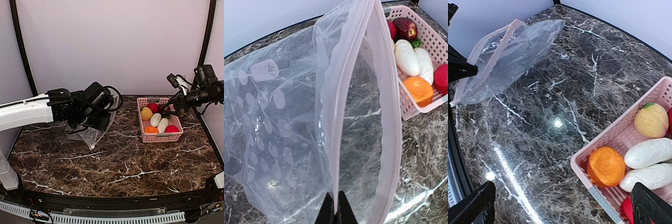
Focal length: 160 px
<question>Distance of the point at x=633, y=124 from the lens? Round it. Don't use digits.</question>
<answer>Thirty-six centimetres</answer>
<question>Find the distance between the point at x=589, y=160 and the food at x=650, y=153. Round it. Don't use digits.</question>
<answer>Twelve centimetres</answer>
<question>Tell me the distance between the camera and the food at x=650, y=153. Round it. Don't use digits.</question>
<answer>Twenty-six centimetres</answer>
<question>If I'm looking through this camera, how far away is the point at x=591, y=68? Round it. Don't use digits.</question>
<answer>Forty-seven centimetres</answer>
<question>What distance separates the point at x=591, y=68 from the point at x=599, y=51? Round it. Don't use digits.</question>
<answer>Eight centimetres</answer>
